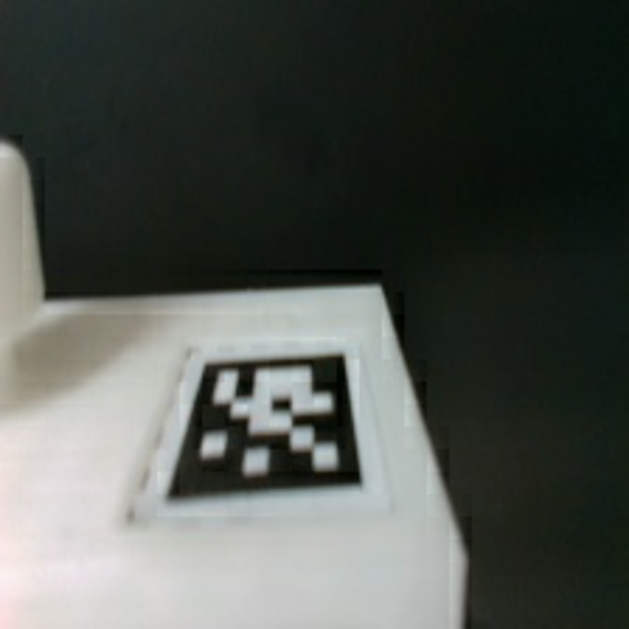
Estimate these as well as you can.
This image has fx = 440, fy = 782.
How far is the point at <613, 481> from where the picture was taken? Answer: about 10.8 cm
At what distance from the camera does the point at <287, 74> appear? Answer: about 8.8 cm
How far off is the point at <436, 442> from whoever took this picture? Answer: about 10.4 cm
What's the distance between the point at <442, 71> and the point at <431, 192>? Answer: about 1.4 cm
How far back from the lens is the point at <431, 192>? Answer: about 9.3 cm
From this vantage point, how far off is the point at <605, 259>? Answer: about 9.8 cm
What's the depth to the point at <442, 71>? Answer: about 8.9 cm
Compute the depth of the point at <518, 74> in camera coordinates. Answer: about 9.0 cm
